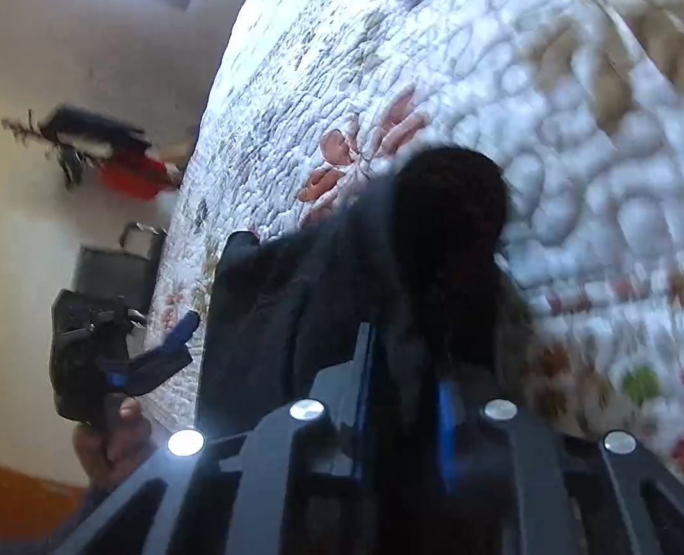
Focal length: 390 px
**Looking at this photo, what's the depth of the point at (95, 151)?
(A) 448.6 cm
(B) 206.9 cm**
(B) 206.9 cm

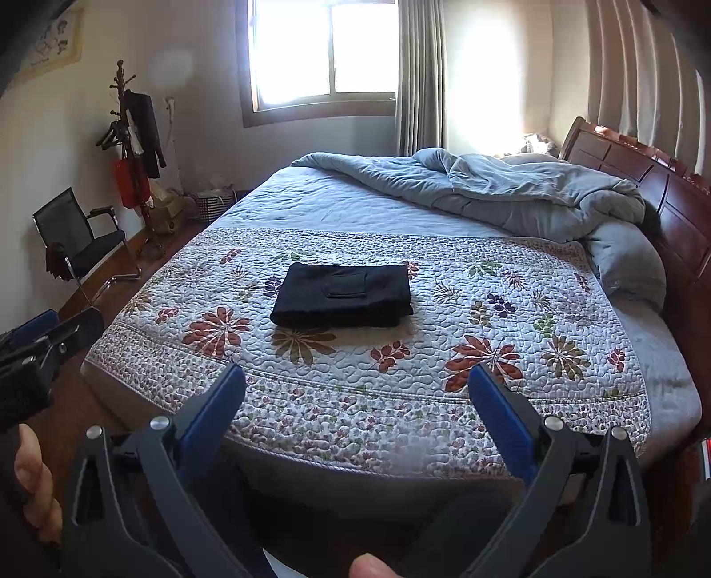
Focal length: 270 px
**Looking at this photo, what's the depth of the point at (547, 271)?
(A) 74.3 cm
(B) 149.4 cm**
(A) 74.3 cm

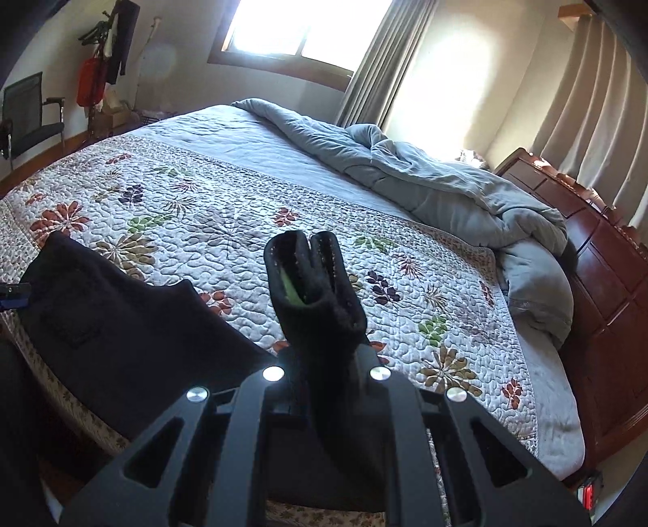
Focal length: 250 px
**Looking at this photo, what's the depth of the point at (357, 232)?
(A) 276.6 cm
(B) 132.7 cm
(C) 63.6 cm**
(C) 63.6 cm

